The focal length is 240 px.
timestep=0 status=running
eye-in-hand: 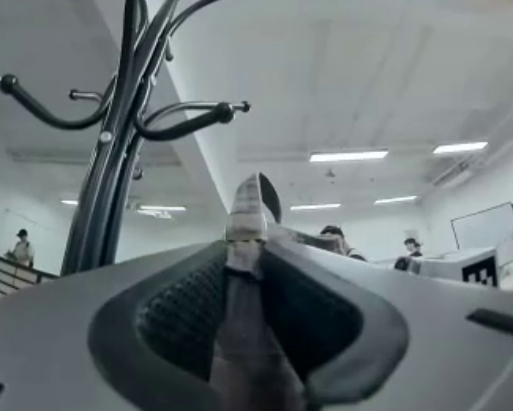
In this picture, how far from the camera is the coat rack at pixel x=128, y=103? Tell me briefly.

The coat rack at pixel x=128, y=103 sits about 0.22 metres away.

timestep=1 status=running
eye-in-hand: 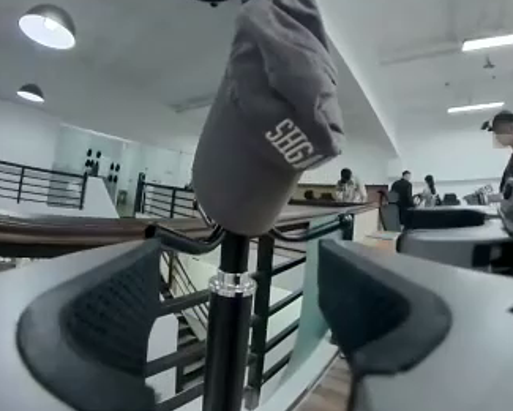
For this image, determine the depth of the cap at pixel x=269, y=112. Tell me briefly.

0.18 metres or so.

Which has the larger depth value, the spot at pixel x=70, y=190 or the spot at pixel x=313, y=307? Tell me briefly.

That's the spot at pixel x=70, y=190.

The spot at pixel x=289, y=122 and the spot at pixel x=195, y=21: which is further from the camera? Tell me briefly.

the spot at pixel x=195, y=21

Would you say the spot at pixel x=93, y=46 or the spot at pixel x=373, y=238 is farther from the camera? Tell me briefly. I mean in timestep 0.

Farther: the spot at pixel x=373, y=238

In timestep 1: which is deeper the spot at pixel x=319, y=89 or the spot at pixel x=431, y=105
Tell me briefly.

The spot at pixel x=431, y=105 is the more distant one.

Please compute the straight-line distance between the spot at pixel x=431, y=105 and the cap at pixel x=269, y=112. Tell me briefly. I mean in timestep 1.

6.70 metres or so.

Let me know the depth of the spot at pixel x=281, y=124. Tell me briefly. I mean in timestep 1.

I'd say 0.18 metres.

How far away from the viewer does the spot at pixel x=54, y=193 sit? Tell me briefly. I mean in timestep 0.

Somewhere near 5.05 metres.

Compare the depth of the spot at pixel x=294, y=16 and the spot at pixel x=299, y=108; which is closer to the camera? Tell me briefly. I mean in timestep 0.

The spot at pixel x=294, y=16 is the nearer one.

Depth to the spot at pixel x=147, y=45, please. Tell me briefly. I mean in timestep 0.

The depth is 0.25 metres.

